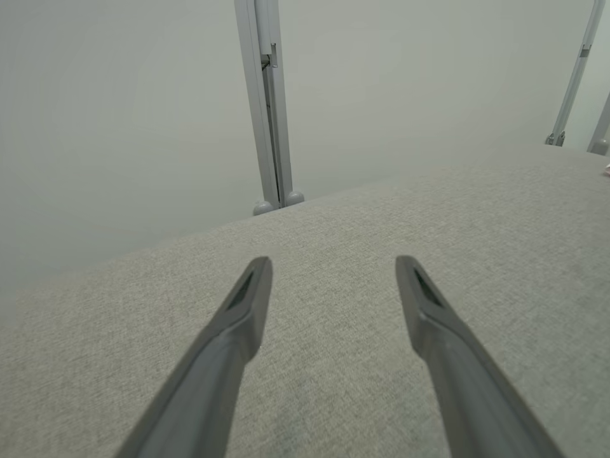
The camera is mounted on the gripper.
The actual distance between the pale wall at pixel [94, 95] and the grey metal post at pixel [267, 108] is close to 252 mm.
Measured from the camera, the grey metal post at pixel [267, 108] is 573 mm away.
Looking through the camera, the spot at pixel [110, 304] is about 220 mm away.
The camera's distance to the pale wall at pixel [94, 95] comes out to 449 mm.
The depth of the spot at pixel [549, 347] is 144 mm.
